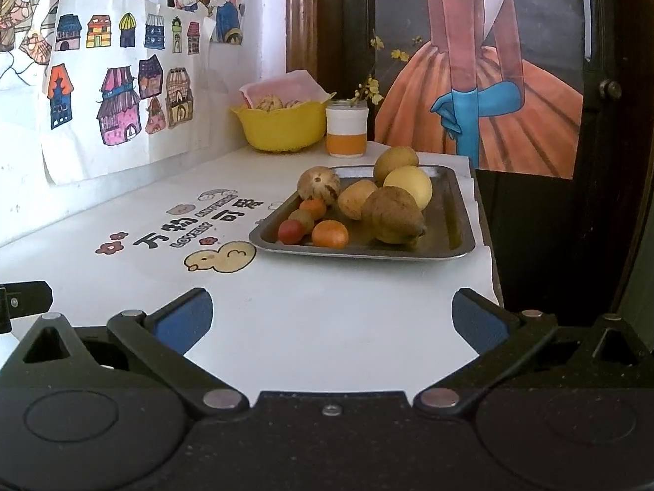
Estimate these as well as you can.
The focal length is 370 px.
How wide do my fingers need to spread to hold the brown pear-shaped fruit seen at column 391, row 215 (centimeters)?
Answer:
6.1
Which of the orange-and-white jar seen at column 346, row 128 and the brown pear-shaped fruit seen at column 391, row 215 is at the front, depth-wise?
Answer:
brown pear-shaped fruit
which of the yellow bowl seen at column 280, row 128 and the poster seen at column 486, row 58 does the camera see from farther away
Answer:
poster
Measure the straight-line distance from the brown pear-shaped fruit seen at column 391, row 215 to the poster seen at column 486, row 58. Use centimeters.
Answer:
77.1
